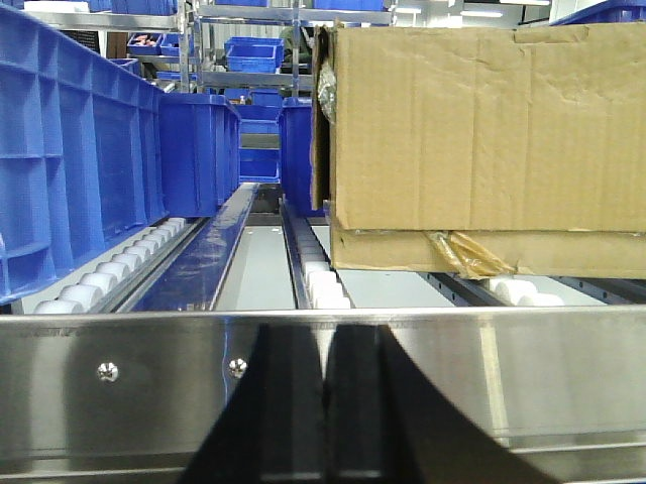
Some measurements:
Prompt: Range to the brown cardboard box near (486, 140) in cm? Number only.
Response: 39.1

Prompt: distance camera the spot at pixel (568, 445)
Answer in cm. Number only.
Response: 25.6

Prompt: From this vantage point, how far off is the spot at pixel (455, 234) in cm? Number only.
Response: 40.2

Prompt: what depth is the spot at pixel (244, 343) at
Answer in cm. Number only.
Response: 23.5

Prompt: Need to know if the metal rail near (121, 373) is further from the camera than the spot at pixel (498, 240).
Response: no

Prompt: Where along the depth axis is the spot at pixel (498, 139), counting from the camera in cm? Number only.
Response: 39.1

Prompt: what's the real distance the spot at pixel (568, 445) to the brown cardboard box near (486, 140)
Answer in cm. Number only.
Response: 22.2

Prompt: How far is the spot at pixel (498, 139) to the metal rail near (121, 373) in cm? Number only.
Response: 30.8

